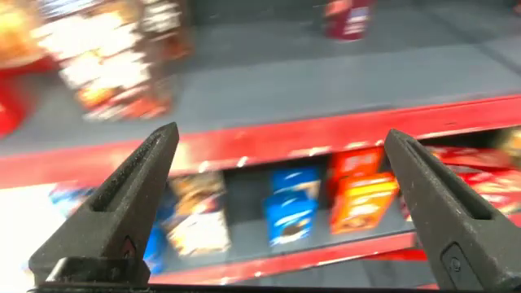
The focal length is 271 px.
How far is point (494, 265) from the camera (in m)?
0.066
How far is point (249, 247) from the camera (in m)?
0.599
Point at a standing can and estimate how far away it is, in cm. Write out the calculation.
Pixel: (346, 18)
Endpoints: (326, 20), (368, 20)
Size in the image = 368 - 326 = 42 px
True size ≈ 6.2 cm
Depth = focal length * true size / size in the image = 271 * 6.2 / 42 = 40.0 cm
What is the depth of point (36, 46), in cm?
35.8
